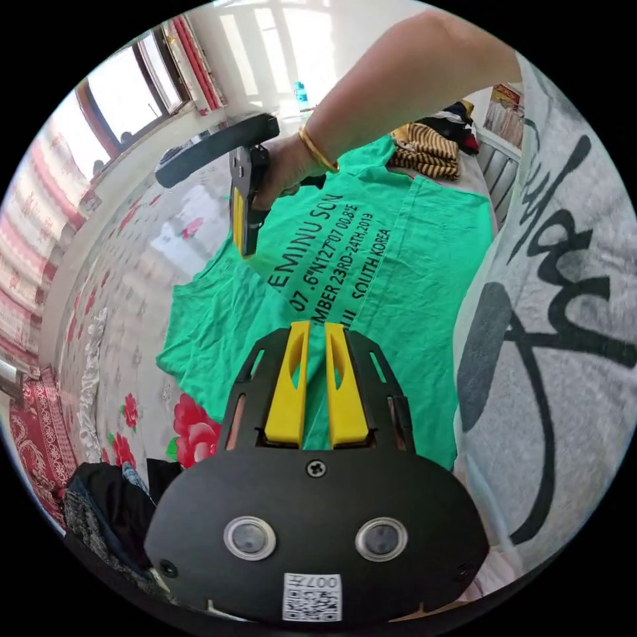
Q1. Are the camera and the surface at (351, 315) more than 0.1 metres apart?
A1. Yes.

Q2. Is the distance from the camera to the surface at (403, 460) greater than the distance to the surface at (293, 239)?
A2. No.

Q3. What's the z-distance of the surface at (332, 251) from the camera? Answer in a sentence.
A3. Looking through the camera, the surface at (332, 251) is about 0.281 metres away.

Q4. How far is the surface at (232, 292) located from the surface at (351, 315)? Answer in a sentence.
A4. The direct distance between the surface at (232, 292) and the surface at (351, 315) works out to 0.193 metres.

